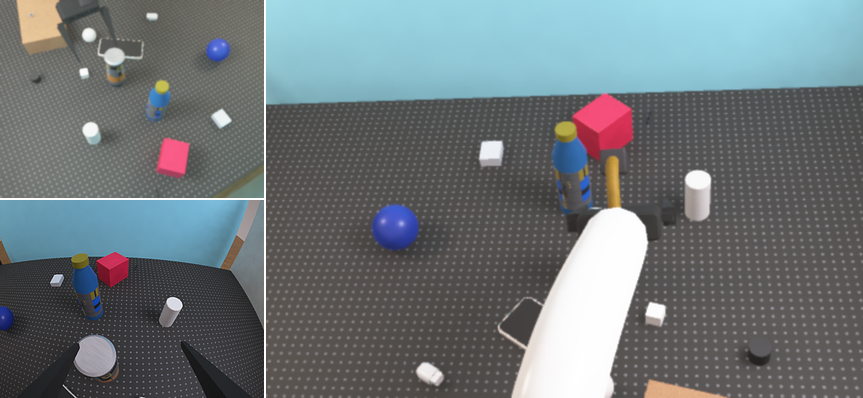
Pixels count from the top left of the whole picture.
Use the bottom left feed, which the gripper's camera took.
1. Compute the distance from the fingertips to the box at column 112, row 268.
Approx. 269 mm
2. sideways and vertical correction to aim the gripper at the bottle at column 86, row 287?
Left 78 mm, up 37 mm
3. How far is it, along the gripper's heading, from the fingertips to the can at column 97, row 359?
Approx. 14 mm
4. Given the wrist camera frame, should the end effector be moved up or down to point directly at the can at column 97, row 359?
Down
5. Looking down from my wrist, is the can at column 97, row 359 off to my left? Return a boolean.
True
